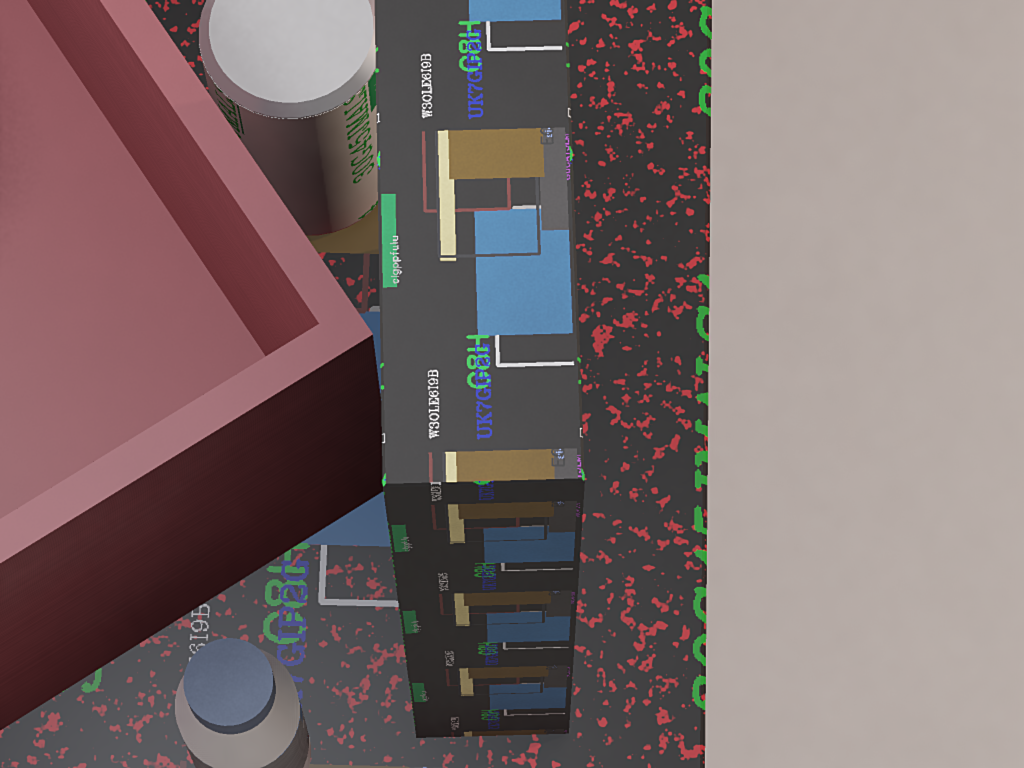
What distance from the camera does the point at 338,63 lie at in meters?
1.170

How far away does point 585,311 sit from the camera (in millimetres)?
1270

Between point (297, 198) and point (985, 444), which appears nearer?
point (297, 198)

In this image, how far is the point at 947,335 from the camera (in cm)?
206.3

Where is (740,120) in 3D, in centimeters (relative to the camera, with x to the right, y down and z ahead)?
(14.4, -16.7, 210.9)

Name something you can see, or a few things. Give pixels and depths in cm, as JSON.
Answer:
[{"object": "box", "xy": [480, 358], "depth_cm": 93.0}]

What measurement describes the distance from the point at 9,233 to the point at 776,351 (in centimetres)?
86.0

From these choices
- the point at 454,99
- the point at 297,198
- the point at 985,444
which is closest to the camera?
the point at 454,99

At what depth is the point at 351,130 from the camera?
1.196 meters

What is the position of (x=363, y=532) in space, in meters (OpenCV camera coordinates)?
(-0.055, 0.055, 1.242)

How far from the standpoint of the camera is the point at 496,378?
0.928 metres

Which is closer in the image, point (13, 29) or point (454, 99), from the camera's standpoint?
point (454, 99)

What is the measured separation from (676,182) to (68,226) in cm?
23.4

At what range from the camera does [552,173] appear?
3.109ft

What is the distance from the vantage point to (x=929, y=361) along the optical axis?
2.057 m

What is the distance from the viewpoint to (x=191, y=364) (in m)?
1.261

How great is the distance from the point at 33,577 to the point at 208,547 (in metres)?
0.098

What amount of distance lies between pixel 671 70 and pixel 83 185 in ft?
0.763
